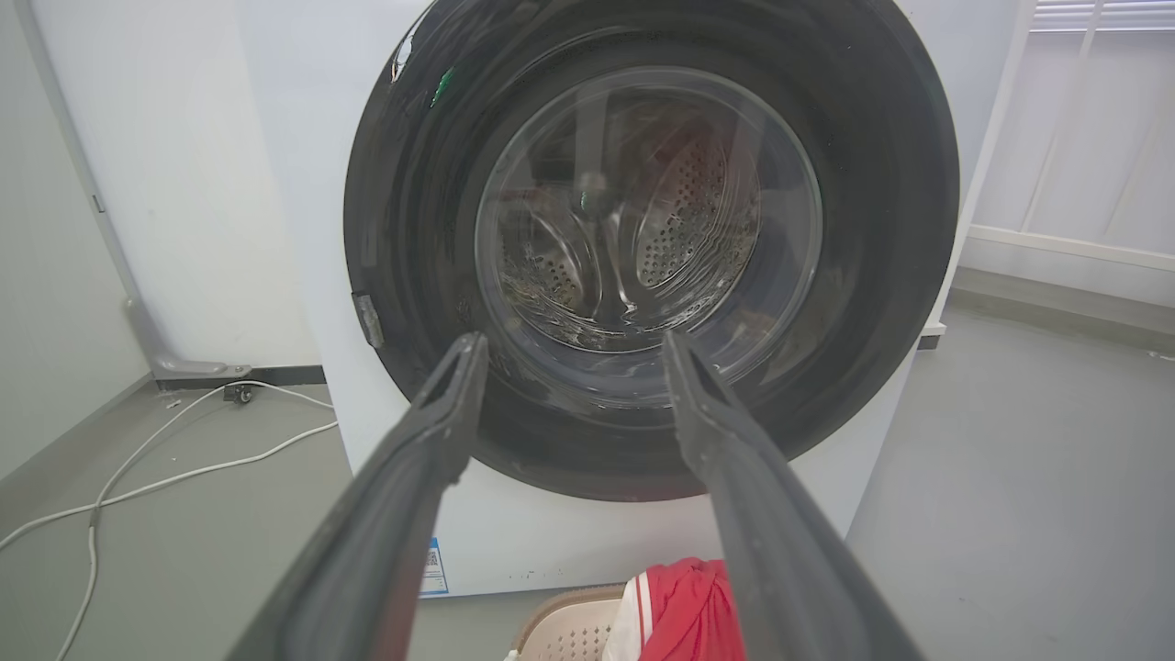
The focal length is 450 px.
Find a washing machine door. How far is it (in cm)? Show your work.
Location: (413, 276)
Opposite edges: (345, 251), (951, 251)
Size in the image = 951 − 345 = 606 px
True size ≈ 48.2 cm
Depth = focal length × true size ÷ size in the image = 450 × 48.2 ÷ 606 = 35.8 cm
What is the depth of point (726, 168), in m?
0.41
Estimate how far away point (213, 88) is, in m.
0.79
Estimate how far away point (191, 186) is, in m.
0.87
